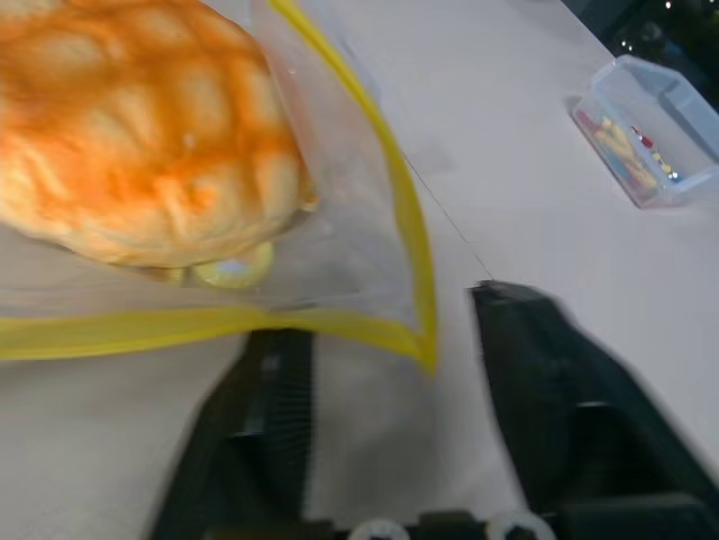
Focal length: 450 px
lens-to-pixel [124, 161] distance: 3 in
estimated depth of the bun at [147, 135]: 4 in
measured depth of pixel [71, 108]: 3 in
